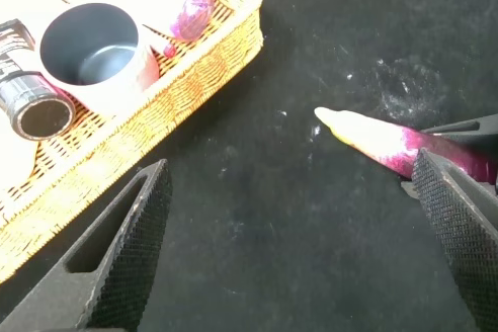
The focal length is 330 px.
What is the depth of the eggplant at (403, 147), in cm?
28.0
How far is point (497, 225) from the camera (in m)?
0.086
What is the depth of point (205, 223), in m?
0.290
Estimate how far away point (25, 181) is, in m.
0.292
